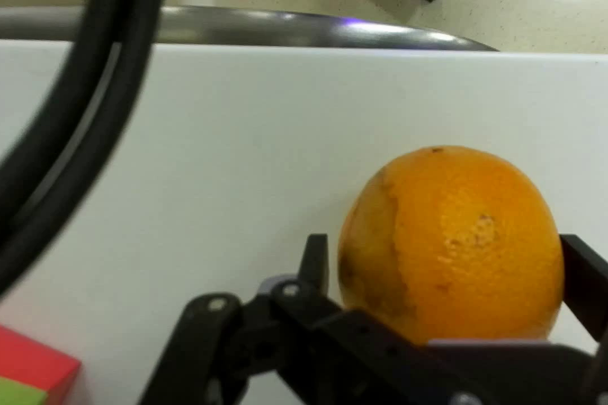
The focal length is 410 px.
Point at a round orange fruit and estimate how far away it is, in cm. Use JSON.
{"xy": [452, 260], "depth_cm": 12.6}
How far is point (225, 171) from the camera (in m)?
0.199
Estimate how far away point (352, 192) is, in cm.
20.1
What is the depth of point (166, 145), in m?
0.197
